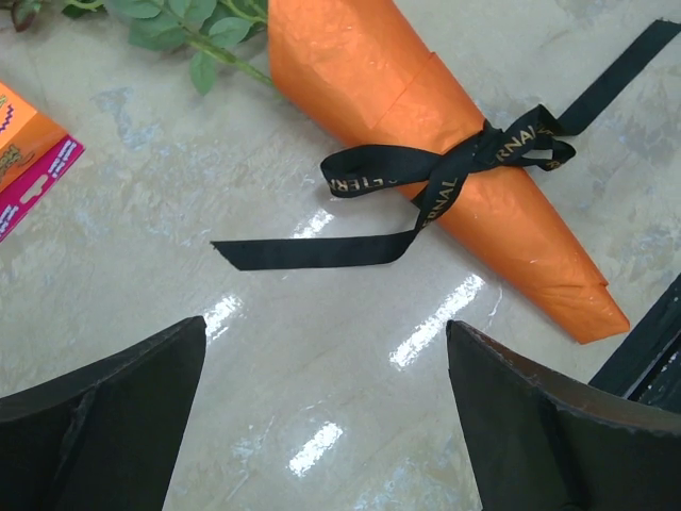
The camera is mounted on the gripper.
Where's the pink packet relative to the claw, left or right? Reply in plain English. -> Left for the pink packet.
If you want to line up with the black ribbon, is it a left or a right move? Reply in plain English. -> Right!
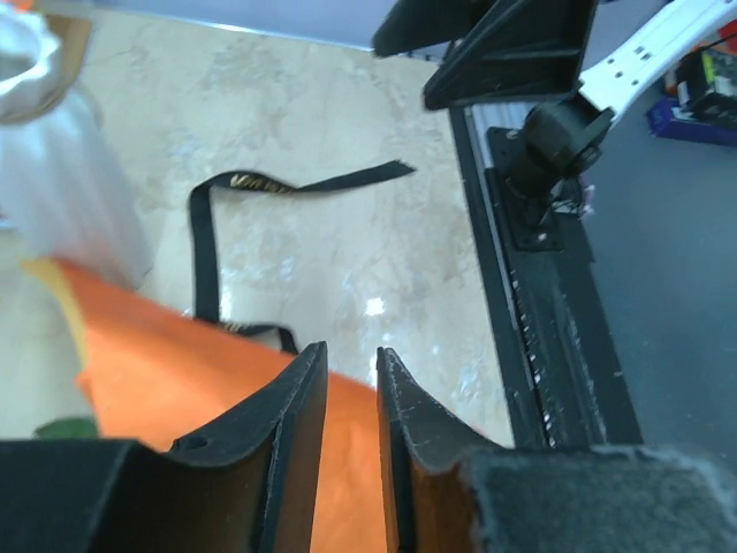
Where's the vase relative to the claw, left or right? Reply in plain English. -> Left for the vase.
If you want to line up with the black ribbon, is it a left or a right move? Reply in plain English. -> Left!
